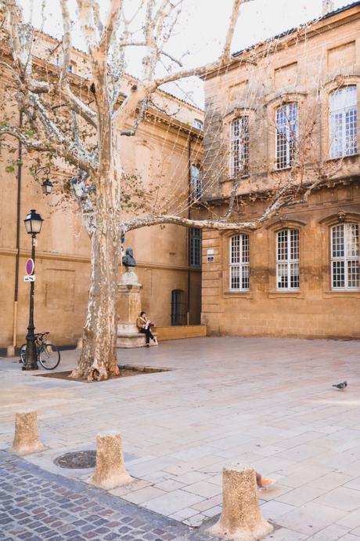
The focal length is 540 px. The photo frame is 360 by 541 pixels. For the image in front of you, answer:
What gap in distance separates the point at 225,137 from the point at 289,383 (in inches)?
673

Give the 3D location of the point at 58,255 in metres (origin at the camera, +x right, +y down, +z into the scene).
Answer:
(-5.04, -0.60, 22.33)

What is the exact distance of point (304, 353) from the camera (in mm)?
17172

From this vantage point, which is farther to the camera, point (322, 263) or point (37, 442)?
point (322, 263)

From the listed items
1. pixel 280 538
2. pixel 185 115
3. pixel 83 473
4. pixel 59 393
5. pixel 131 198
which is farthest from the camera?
pixel 185 115

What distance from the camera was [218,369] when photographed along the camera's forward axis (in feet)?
43.6

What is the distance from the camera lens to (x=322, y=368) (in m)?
13.4

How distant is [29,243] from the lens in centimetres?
2125

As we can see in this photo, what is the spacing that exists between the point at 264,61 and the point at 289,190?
348 inches

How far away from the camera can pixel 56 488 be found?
5000mm

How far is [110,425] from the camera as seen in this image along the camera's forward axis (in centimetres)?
747

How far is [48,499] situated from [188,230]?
26.1 meters

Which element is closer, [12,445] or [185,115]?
[12,445]

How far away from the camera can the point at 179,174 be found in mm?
30188

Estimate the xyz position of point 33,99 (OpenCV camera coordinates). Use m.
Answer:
(-3.44, -4.00, 12.63)

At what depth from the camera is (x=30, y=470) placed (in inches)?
219

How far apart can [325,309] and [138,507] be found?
1858 cm

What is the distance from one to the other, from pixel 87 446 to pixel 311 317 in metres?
17.3

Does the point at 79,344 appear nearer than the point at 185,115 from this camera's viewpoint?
Yes

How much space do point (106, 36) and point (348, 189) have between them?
13495 mm

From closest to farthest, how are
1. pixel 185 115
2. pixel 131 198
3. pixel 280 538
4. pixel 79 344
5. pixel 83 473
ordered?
pixel 280 538 < pixel 83 473 < pixel 79 344 < pixel 131 198 < pixel 185 115

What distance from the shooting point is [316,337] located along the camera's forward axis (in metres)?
22.2

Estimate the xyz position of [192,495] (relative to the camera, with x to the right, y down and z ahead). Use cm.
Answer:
(11, 196, 472)
